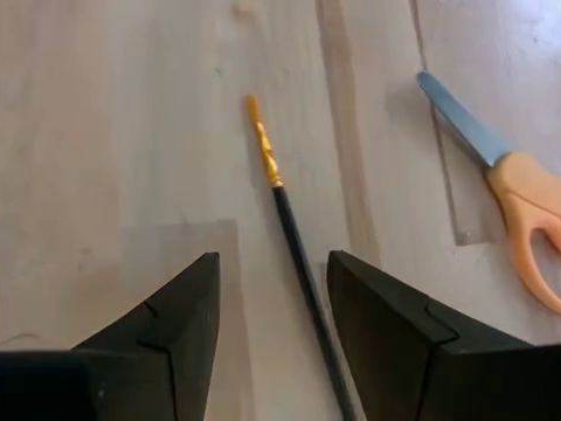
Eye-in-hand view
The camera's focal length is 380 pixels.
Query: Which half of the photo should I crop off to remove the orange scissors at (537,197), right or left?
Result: right
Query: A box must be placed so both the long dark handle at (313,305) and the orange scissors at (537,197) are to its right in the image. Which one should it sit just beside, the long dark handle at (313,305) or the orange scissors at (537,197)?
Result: the long dark handle
